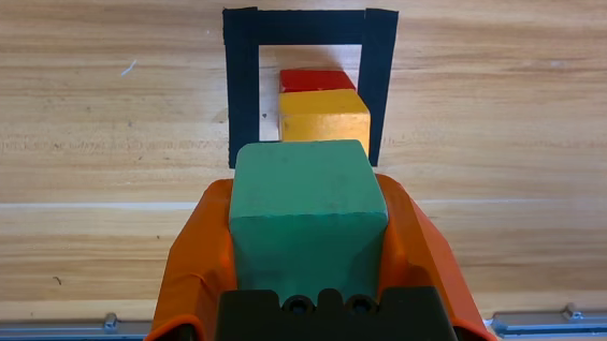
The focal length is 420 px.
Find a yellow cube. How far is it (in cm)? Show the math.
Pixel: (324, 114)
Endpoints: (280, 122), (370, 122)
Size in pixels = 370 - 280 = 90 px
Real size ~ 4.1 cm
Depth = focal length * real size / size in pixels = 420 * 4.1 / 90 = 19.1 cm
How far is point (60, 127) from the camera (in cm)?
27.1
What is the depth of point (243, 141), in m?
0.281
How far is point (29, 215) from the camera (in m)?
0.300
